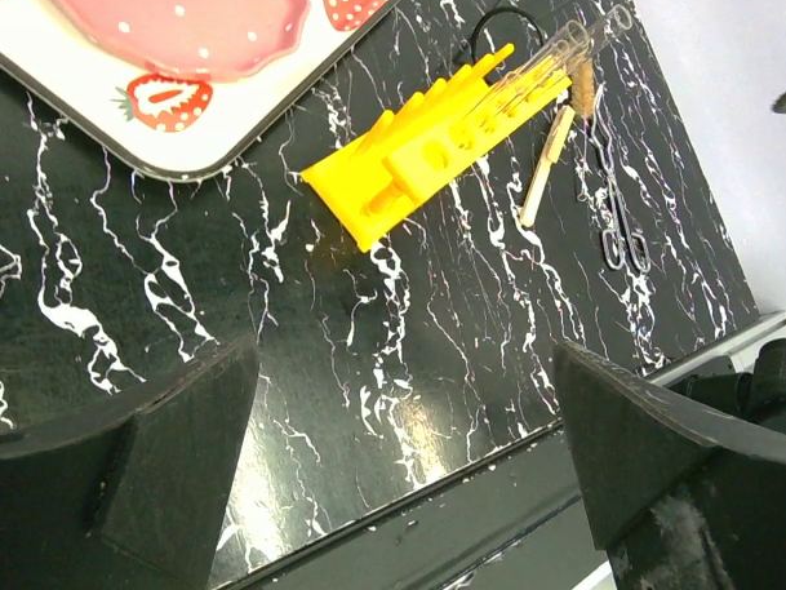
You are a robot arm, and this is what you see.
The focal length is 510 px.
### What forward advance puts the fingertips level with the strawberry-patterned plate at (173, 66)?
260mm forward.

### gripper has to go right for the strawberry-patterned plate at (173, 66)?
no

